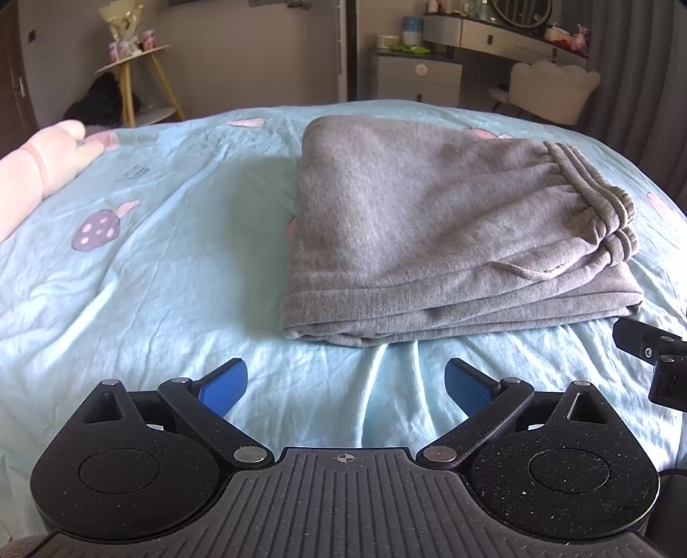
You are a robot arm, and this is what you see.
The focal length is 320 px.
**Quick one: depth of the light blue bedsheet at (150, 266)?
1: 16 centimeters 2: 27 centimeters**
2: 27 centimeters

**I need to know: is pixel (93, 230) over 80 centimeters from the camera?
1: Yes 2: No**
2: No

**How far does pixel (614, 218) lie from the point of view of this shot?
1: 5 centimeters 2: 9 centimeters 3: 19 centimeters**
3: 19 centimeters

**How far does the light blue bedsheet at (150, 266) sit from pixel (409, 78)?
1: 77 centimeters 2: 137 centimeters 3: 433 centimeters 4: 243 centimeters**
2: 137 centimeters

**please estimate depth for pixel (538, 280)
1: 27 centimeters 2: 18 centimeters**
2: 18 centimeters

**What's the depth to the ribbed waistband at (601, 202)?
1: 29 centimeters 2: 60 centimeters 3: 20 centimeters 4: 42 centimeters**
3: 20 centimeters

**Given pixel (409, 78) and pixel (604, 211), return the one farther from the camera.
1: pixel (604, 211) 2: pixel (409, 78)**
2: pixel (409, 78)

